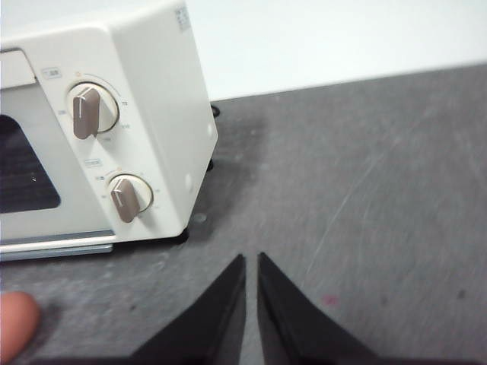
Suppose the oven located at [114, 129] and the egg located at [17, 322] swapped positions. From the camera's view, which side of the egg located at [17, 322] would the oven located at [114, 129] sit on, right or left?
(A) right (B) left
(B) left
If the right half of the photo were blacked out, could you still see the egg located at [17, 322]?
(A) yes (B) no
(A) yes
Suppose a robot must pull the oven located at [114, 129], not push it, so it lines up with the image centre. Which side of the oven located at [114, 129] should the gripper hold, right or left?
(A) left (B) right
(B) right
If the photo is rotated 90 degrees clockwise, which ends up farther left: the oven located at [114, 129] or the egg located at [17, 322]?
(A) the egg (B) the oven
(A) the egg
